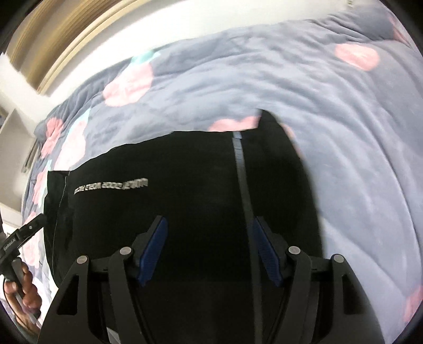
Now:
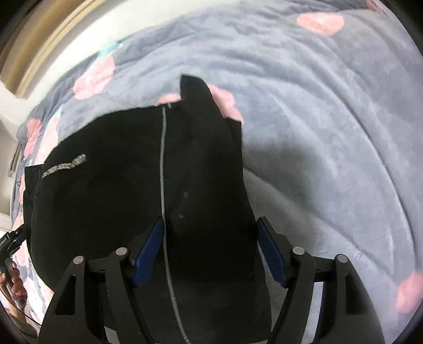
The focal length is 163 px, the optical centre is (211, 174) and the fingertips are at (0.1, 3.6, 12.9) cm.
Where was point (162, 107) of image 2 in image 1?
[233, 136]
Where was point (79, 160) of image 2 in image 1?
[138, 184]
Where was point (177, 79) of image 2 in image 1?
[234, 104]
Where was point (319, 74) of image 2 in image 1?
[360, 114]
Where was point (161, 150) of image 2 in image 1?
[239, 179]
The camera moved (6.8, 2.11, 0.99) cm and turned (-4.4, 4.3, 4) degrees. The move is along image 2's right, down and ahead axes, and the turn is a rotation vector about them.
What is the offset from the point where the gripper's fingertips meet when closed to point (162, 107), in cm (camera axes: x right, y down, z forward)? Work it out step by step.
Same point in image 1: (233, 136)
Lens distortion: too large to triangulate
Estimated depth ≈ 17.8 cm
Right of the camera ≈ -5.8 cm
Down from the camera ≈ -8.0 cm
Offset = (right, down, depth) − fingertips = (-5.8, -8.0, 17.8) − (0.1, 3.6, 12.9) = (-5.9, -11.6, 4.9) cm
Between the fingers? no
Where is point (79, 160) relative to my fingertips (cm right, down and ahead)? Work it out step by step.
Same point in image 1: (138, 184)
Lens distortion: too large to triangulate
Estimated depth ≈ 13.8 cm
Right of the camera ≈ -14.7 cm
Down from the camera ≈ -1.6 cm
Offset = (right, down, depth) − fingertips = (-14.7, -1.6, 13.8) − (0.1, 3.6, 12.9) = (-14.8, -5.2, 0.9) cm
Between the fingers? no
